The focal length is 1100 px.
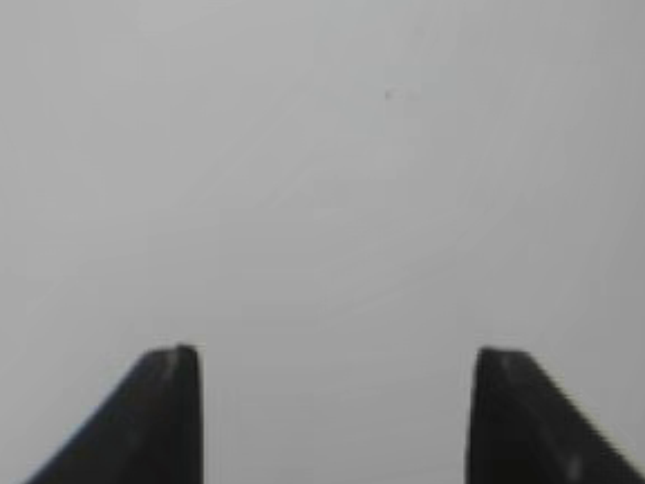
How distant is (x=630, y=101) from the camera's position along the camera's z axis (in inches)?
17.99

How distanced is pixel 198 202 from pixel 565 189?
142mm

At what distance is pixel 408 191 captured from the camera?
16.70 inches

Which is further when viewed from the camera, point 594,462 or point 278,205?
point 278,205

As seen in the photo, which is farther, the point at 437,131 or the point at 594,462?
the point at 437,131

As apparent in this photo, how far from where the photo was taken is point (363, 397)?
0.375 metres

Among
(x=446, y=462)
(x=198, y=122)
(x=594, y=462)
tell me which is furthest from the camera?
(x=198, y=122)

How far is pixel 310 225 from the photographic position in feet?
1.356

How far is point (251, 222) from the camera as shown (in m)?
0.413

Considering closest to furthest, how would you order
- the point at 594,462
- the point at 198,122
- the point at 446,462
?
the point at 594,462 → the point at 446,462 → the point at 198,122

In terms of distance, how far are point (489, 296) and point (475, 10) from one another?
14.9 centimetres

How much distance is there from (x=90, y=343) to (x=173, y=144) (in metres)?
0.091

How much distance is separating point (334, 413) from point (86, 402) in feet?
0.269

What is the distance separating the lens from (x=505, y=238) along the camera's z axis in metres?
0.414

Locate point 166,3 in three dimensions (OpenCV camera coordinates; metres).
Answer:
(-0.069, -0.105, 0.478)

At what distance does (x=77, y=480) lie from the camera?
0.091 m

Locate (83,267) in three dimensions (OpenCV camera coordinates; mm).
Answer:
(-86, 9, 398)

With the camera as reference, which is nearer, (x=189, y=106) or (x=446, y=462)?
(x=446, y=462)

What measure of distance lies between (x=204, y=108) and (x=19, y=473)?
6.33 inches

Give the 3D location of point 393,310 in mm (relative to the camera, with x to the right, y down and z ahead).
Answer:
(25, 24, 394)

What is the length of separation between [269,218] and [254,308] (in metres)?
0.039

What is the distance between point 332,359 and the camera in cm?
38.2

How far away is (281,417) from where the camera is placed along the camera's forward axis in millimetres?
369
